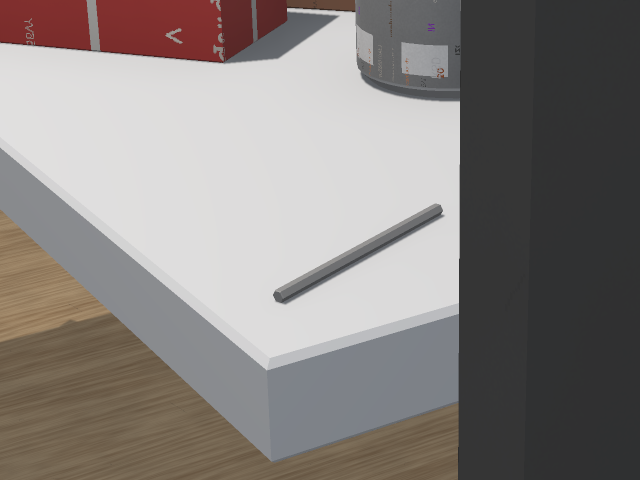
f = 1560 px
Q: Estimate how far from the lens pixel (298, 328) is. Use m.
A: I'd estimate 0.399 meters.
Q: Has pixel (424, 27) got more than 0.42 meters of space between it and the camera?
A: Yep.
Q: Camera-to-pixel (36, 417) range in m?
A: Maybe 1.671 meters.
